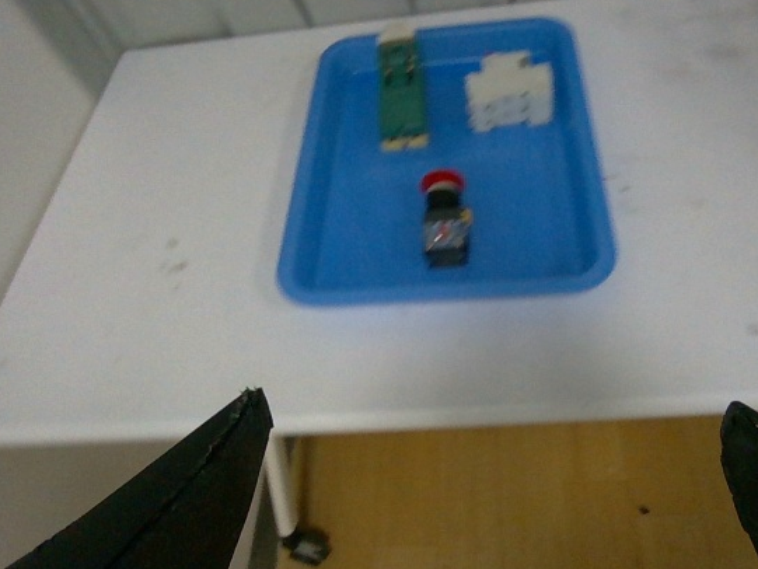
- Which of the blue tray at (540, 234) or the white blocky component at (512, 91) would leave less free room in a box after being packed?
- The blue tray
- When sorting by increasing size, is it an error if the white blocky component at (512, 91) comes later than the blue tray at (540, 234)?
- Yes
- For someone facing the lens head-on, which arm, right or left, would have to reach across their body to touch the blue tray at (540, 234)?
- Right
